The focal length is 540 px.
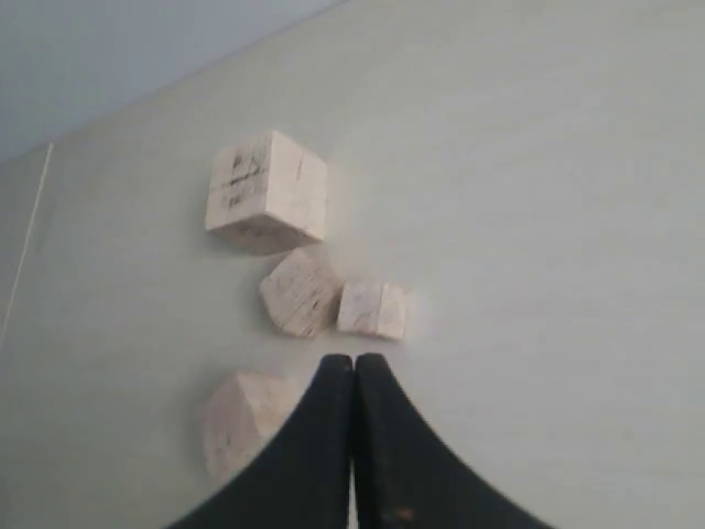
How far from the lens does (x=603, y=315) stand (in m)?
0.356

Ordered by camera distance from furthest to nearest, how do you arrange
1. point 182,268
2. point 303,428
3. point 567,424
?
point 182,268, point 567,424, point 303,428

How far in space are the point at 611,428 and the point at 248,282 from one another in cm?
35.0

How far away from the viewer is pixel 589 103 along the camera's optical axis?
1.327 feet

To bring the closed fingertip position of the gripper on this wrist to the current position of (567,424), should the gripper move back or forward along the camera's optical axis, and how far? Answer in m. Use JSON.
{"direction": "forward", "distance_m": 0.229}

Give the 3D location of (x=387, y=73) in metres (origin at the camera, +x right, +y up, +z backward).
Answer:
(0.035, 0.165, -0.530)

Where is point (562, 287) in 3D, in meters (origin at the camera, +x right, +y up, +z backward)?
(0.146, -0.031, -0.376)

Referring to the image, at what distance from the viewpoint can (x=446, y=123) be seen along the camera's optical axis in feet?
1.545

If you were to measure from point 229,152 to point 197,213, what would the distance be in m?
0.161

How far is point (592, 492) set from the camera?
1.086 ft

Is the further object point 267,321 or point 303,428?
point 267,321

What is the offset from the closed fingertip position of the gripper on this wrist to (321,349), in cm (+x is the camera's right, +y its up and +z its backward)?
(-2.6, -6.2, -35.5)

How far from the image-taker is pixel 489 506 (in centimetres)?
6.5

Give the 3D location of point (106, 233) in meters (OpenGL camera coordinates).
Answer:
(-0.330, 0.013, -0.738)

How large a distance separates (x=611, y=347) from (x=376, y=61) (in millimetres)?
344

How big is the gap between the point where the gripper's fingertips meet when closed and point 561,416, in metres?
0.282

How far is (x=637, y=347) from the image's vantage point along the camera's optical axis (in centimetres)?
34.0

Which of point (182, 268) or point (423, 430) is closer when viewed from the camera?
point (423, 430)

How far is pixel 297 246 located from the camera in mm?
518

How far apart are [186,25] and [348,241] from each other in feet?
1.154

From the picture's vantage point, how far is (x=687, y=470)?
1.007 feet

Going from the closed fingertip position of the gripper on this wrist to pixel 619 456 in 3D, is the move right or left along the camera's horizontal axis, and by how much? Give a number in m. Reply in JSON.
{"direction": "right", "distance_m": 0.161}

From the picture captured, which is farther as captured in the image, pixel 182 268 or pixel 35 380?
pixel 35 380

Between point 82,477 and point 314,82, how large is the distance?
51.2 centimetres

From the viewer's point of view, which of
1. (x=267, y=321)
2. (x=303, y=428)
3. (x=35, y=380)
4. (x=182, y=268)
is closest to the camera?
(x=303, y=428)

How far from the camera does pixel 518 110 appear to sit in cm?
43.7

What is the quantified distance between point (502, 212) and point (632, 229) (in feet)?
0.297
